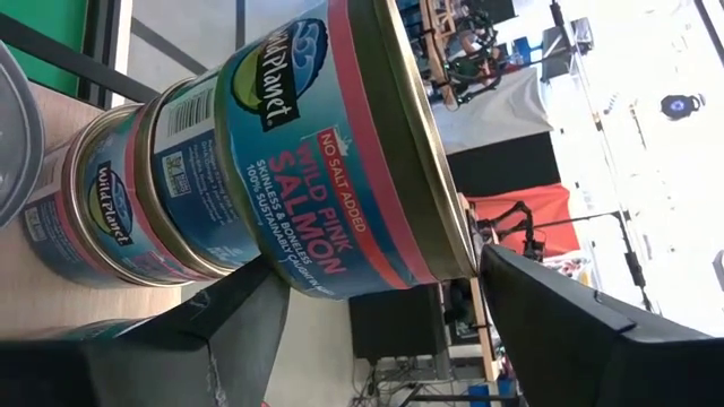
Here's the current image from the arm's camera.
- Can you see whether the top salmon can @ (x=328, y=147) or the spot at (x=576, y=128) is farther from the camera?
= spot at (x=576, y=128)
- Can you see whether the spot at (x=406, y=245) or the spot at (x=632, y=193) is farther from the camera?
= spot at (x=632, y=193)
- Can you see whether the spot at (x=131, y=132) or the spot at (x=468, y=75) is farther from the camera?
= spot at (x=468, y=75)
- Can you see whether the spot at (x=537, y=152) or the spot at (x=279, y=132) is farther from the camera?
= spot at (x=537, y=152)
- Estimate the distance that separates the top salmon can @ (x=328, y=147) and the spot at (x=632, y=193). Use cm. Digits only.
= 451
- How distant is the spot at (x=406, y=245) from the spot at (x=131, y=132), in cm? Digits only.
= 10
